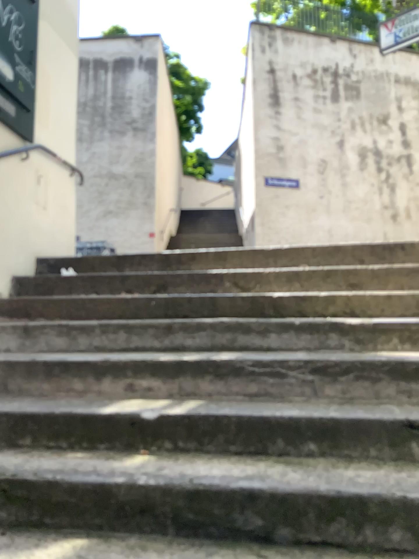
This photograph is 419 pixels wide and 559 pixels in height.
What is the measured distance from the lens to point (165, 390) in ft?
6.55

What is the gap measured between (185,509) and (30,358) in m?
1.19

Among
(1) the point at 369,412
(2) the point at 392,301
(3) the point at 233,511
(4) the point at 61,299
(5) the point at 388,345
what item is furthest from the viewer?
(4) the point at 61,299

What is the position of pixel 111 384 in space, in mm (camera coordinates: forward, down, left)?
(2051, 478, 446)

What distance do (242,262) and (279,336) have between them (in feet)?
2.83

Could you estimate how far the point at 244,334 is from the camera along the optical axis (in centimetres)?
232

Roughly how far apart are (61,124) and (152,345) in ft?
8.42

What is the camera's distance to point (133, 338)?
238 centimetres

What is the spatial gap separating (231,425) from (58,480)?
0.62 meters

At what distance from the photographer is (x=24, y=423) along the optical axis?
72.7 inches

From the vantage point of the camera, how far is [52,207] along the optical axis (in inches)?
150

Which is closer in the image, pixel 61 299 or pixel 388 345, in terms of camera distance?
pixel 388 345

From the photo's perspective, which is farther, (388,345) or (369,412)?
(388,345)

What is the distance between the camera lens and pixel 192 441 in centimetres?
169

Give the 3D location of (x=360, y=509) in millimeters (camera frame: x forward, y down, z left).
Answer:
(1314, 665, -431)

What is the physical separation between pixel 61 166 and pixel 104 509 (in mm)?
3177

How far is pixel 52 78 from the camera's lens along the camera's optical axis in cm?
388

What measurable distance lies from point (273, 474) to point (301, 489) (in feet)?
0.37

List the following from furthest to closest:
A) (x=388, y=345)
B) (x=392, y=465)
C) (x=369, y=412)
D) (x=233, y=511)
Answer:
(x=388, y=345), (x=369, y=412), (x=392, y=465), (x=233, y=511)

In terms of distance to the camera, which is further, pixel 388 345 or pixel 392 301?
pixel 392 301

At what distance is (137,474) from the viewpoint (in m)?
1.48

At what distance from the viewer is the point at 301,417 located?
5.53 feet

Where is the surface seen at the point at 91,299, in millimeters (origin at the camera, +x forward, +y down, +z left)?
(2916, 136, 759)
